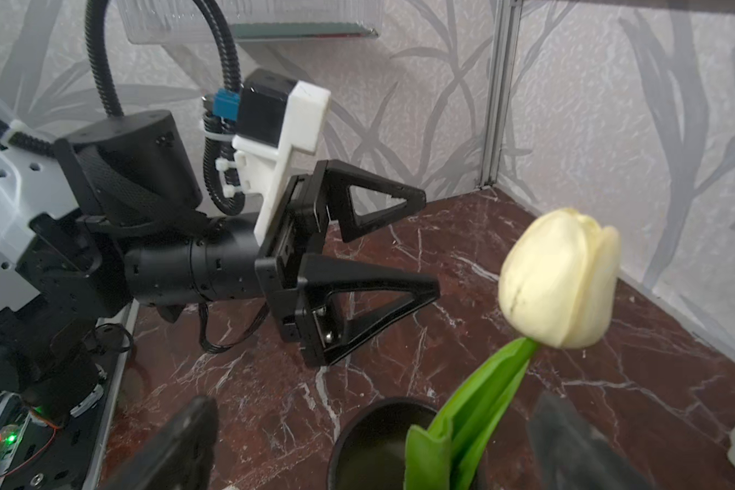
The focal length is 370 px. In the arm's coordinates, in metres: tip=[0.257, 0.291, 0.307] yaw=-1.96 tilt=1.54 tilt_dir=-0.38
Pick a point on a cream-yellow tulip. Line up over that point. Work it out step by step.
Cream-yellow tulip: pixel (558, 278)
Where the gripper would land: below the image
Error right in the image ≈ 0.061 m
Error up in the image ≈ 0.033 m
Image right, in the arm's axes = (cos(yaw), sin(yaw)) = (cos(-1.96), sin(-1.96)) = (-0.379, -0.925)
Image up, in the arm's axes = (-sin(yaw), cos(yaw)) = (0.925, -0.379)
Move = error right × image right + error up × image up = 0.061 × (-0.379, -0.925) + 0.033 × (0.925, -0.379) = (0.007, -0.069) m
Target = tip + move = (0.257, 0.291) + (0.007, -0.069) = (0.264, 0.222) m
Length of the move = √(0.007² + (-0.069)²) = 0.069 m
Lined up before the move (within 0.02 m)? 0.069 ≥ 0.02, so no
